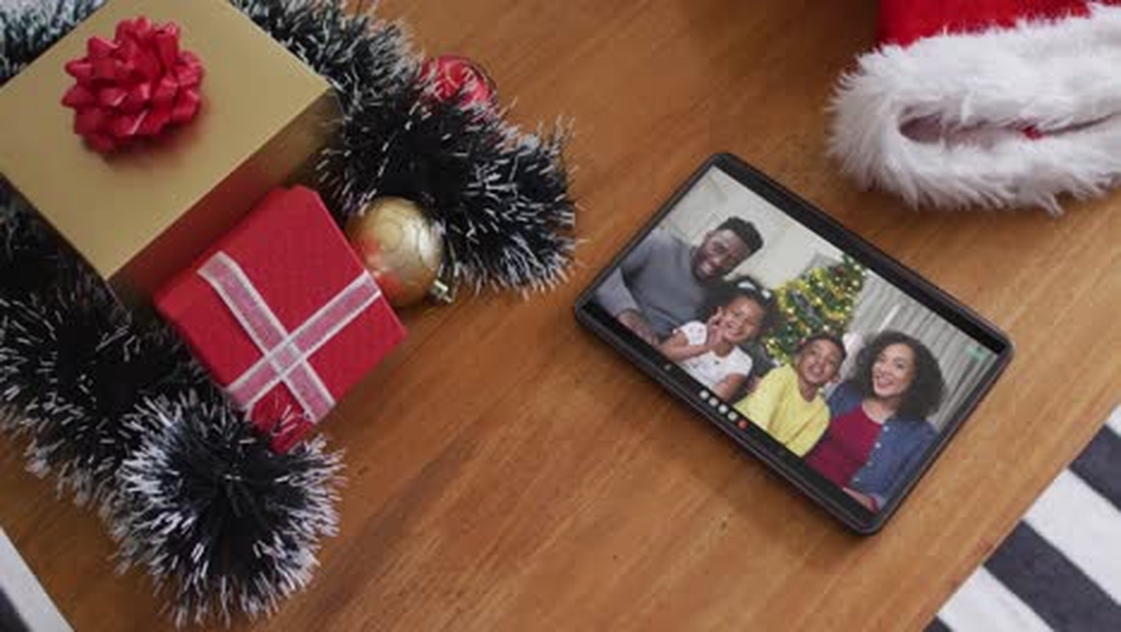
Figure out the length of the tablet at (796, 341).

I'd put the tablet at (796, 341) at 0.241 metres.

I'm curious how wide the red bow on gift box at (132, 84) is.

Approximately 0.081 metres.

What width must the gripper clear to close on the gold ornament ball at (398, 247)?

Approximately 0.070 metres.

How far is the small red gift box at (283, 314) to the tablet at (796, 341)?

Estimated: 0.328 metres.

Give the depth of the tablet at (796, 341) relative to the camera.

Close to 1.134 metres.

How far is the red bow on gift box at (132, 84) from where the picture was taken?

Around 1.052 metres.

